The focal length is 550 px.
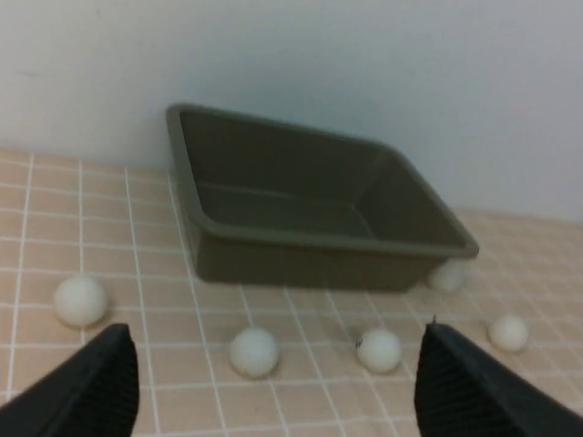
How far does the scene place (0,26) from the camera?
1.620ft

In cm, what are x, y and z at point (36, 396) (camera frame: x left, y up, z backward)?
(3.9, -2.7, -8.1)

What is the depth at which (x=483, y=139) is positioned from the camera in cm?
77.6

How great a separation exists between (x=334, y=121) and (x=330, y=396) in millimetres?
348

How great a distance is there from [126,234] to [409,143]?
399mm

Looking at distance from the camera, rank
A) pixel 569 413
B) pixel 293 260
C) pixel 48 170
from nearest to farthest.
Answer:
pixel 569 413 → pixel 293 260 → pixel 48 170

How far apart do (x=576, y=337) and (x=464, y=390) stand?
2.164 feet

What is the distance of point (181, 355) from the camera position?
0.43 metres

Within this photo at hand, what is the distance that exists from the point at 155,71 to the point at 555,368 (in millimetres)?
529

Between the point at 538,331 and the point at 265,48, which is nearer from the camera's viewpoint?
the point at 265,48

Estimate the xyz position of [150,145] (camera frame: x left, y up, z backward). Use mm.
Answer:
(160, 83, -618)

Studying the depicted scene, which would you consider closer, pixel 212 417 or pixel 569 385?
pixel 212 417

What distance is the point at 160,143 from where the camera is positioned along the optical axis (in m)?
0.62

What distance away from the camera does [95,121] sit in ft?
1.90

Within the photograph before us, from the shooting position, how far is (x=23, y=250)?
45.7 centimetres

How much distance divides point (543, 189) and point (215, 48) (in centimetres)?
58.6

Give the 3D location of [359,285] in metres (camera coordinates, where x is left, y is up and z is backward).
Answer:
(-0.071, -0.070, -0.573)

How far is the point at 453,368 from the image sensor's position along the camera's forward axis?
0.333ft

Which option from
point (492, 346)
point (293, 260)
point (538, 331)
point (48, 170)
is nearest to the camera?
point (293, 260)

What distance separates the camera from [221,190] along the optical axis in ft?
2.11

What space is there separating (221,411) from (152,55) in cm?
35.5

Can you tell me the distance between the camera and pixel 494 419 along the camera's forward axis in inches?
3.44
